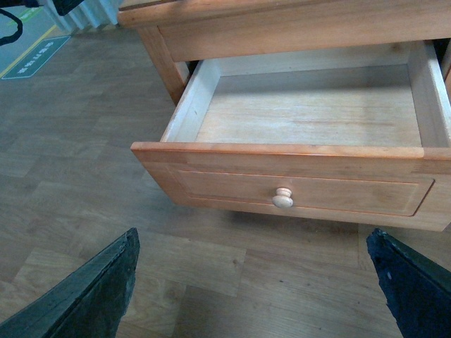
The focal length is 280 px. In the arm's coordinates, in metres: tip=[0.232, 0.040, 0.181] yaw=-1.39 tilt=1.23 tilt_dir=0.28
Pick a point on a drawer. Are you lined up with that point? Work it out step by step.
Drawer: pixel (328, 134)
Spot straight below the gripper: below the picture
Offset right in the picture ≈ 0.085 m
Offset up in the picture ≈ 0.265 m
Picture right, in the arm's axes = (cos(yaw), sin(yaw)) = (cos(-1.39), sin(-1.39)) = (0.180, -0.984)
Picture up, in the arm's axes = (-sin(yaw), cos(yaw)) = (0.984, 0.180)
Move = offset right × picture right + offset up × picture up = 0.085 × (0.180, -0.984) + 0.265 × (0.984, 0.180) = (0.276, -0.036) m
Goal = tip + move = (0.232, 0.040) + (0.276, -0.036) = (0.508, 0.004) m
Length of the move = √(0.276² + (-0.036)²) = 0.278 m
Lined up (within 0.02 m)? 0.278 ≥ 0.02, so no
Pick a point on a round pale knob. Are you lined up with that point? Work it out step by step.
Round pale knob: pixel (282, 201)
Spot straight below the gripper: below the picture
Offset right in the picture ≈ 0.006 m
Offset up in the picture ≈ 0.135 m
Picture right, in the arm's axes = (cos(yaw), sin(yaw)) = (cos(-1.39), sin(-1.39)) = (0.180, -0.984)
Picture up, in the arm's axes = (-sin(yaw), cos(yaw)) = (0.984, 0.180)
Move = offset right × picture right + offset up × picture up = 0.006 × (0.180, -0.984) + 0.135 × (0.984, 0.180) = (0.134, 0.018) m
Goal = tip + move = (0.232, 0.040) + (0.134, 0.018) = (0.366, 0.058) m
Length of the move = √(0.134² + 0.018²) = 0.135 m
Lined up (within 0.02 m)? 0.135 ≥ 0.02, so no
